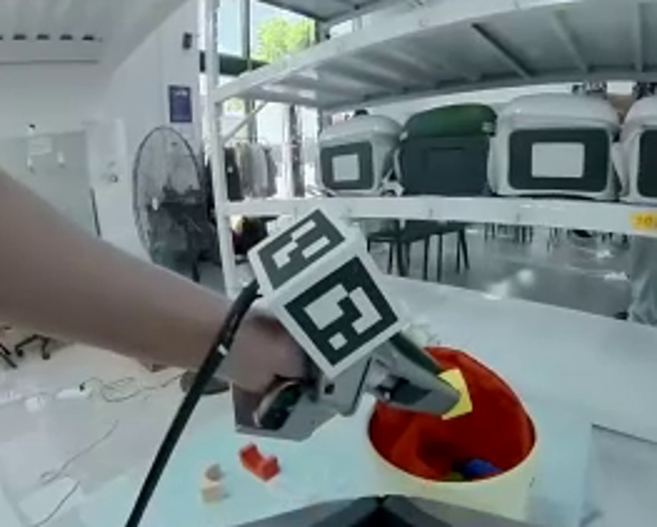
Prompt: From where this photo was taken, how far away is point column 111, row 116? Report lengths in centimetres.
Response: Approx. 381.0 centimetres.

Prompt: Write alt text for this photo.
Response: A hand uses a gripper with a black-and-white marker cube to hold a yellow block over a bin with a red interior.

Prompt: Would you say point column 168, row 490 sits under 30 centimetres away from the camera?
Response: No.

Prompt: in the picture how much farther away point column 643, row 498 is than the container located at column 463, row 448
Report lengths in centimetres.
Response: Approx. 22.0 centimetres.

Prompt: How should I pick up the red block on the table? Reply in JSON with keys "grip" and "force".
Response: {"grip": "pinch it across two opposite sides", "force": "light but firm"}

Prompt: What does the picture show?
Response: Someone is using a hand-held gripper to put a yellow block into a round bin on a white table, with shelves of bins and a large fan in the background.

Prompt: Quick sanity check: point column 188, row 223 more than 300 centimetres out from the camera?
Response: Yes.

